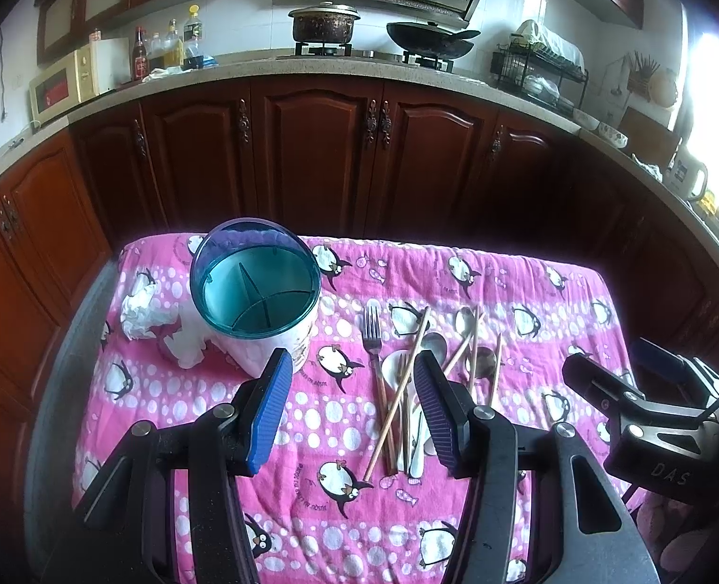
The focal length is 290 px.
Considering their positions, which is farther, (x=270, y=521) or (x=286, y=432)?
(x=286, y=432)

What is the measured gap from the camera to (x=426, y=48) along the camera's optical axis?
2.436 feet

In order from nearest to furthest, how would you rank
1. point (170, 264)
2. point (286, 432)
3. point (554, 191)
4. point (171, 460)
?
1. point (171, 460)
2. point (286, 432)
3. point (170, 264)
4. point (554, 191)

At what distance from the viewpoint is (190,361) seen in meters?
0.290

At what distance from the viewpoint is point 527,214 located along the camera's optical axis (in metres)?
1.069

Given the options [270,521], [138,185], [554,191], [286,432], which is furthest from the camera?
[554,191]

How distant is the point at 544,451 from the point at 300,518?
0.798ft

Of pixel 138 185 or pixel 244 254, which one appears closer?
pixel 244 254

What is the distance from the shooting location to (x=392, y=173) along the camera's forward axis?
3.053 ft

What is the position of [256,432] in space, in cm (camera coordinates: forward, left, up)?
(7.5, 3.0, -4.2)

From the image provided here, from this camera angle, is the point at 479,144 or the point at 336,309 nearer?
the point at 336,309

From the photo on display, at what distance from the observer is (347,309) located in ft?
1.242

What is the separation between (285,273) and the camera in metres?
0.296

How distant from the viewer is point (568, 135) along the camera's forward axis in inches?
31.11

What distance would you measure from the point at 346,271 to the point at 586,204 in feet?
3.281

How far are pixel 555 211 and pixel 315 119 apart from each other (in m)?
0.983

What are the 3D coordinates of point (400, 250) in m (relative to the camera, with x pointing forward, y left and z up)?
(0.399, -0.057, 0.057)

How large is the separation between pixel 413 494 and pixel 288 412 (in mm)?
156

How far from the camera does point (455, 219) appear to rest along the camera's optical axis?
42.67 inches

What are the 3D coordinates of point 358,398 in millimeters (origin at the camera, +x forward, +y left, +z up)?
(305, 1, -117)

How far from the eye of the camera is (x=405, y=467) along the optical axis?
0.254 m

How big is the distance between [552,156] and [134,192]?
163.9cm

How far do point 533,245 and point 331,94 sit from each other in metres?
1.027
